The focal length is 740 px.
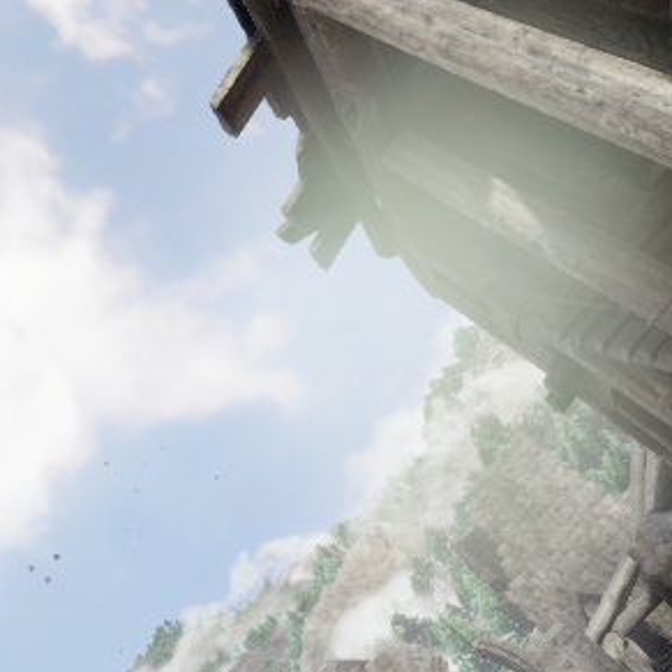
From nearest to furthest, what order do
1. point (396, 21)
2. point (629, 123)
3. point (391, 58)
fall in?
point (629, 123) < point (396, 21) < point (391, 58)

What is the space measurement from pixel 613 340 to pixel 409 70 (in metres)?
4.02

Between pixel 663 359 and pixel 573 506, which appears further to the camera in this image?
pixel 573 506

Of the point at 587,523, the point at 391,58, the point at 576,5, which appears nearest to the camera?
the point at 576,5

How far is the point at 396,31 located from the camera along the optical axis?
5489mm

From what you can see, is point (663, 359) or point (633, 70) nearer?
point (633, 70)

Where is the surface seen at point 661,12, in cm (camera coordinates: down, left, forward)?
(-285, -275, 714)

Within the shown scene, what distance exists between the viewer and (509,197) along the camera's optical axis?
7169 millimetres

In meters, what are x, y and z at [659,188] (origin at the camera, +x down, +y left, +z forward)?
(-1.69, -3.52, 9.21)

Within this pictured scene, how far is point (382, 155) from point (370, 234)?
2.24m

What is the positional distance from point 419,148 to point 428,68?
5.23 feet

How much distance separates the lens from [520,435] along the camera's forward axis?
115ft

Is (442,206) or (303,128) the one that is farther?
(442,206)

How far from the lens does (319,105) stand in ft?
24.8

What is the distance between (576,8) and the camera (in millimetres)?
7710

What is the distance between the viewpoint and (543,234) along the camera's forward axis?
22.8 feet

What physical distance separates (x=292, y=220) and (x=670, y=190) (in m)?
4.25

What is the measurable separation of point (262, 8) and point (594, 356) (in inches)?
202

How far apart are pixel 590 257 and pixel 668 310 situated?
28.9 inches

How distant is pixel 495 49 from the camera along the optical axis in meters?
5.02

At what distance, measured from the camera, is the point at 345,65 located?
6664mm

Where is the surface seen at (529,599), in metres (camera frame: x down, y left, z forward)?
(10.77, -7.56, 32.53)

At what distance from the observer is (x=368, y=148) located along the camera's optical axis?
7.80 m
